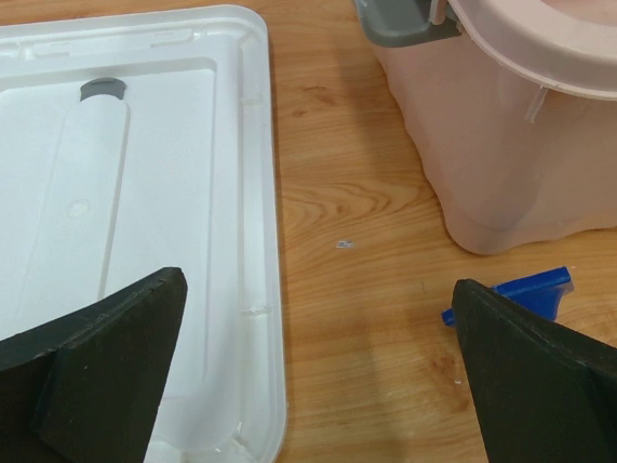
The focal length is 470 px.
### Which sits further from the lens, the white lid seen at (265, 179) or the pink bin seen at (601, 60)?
The white lid

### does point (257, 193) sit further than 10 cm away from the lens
Yep

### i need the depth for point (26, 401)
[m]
~0.073 m

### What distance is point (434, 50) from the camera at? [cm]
~18.5 cm

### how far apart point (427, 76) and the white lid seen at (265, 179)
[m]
~0.096 m

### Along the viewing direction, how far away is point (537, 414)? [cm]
~9.0 cm

